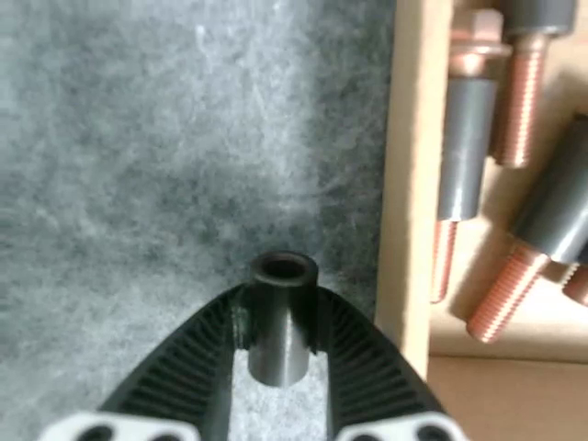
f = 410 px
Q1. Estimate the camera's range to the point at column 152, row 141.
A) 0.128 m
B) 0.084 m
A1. A)

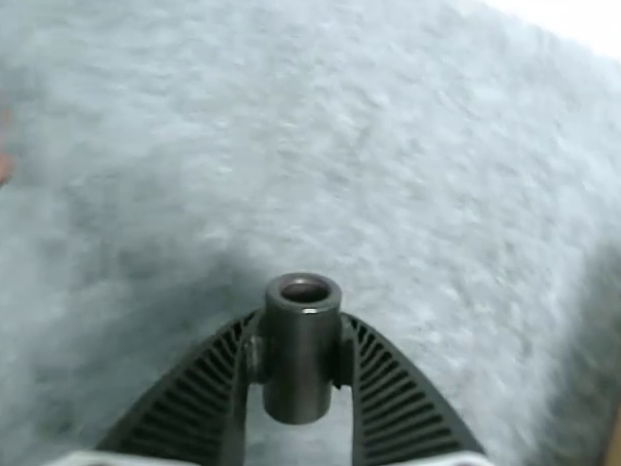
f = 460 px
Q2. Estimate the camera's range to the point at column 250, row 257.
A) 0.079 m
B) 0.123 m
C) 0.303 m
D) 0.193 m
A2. D)

